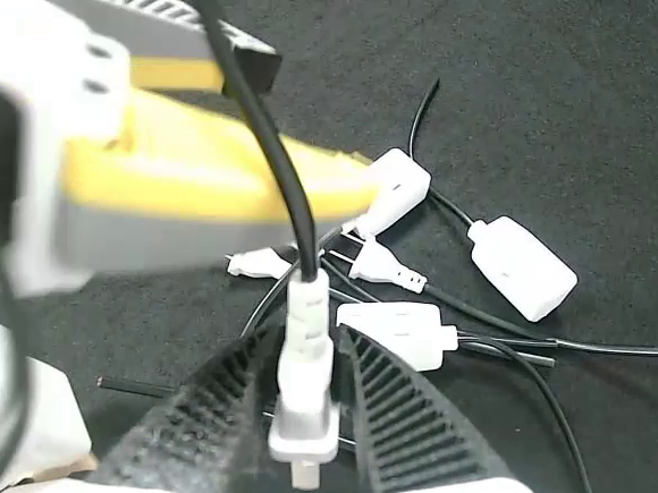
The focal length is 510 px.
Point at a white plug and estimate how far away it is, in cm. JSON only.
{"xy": [515, 261], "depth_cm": 24.6}
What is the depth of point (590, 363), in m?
0.249
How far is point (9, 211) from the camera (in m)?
0.071
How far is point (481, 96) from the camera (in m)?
0.325
